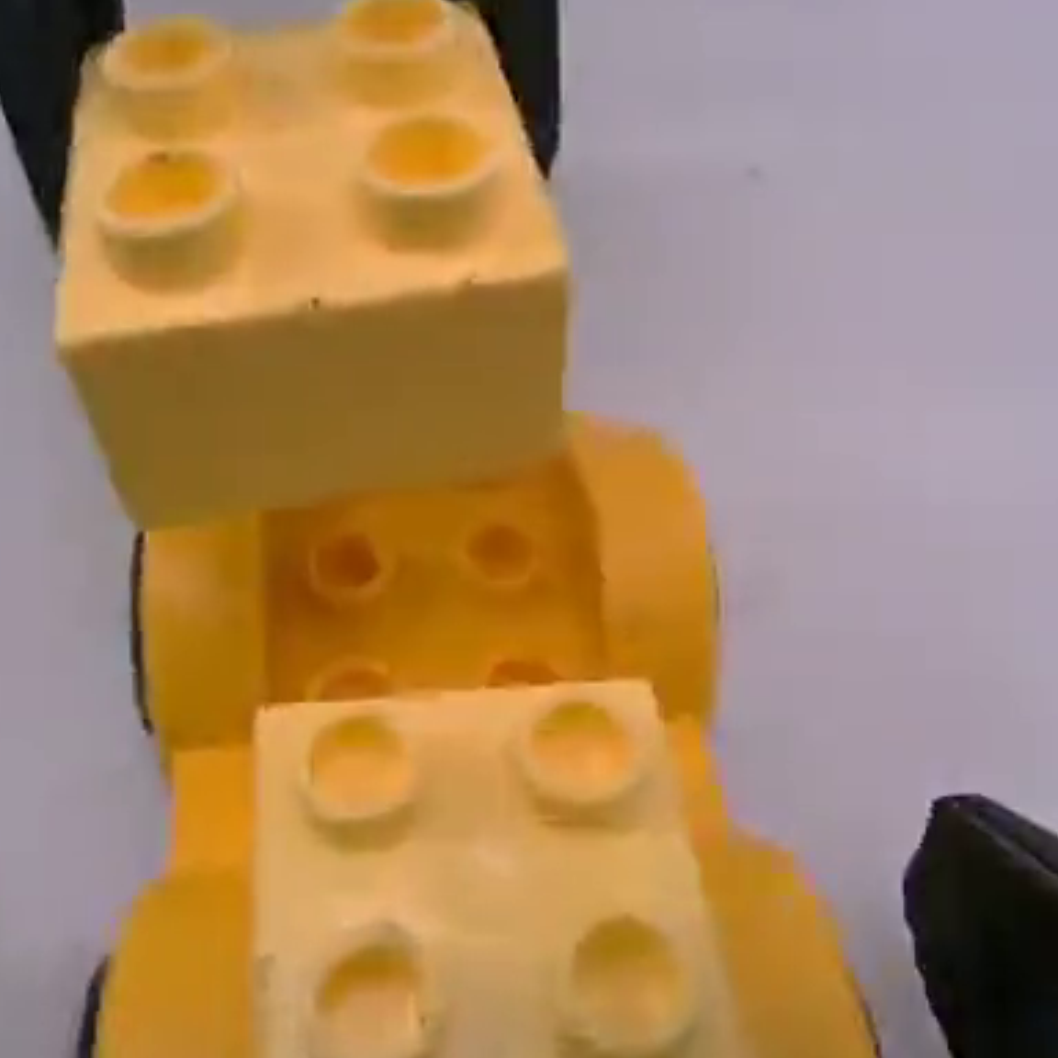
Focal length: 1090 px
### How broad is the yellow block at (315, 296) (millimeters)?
31

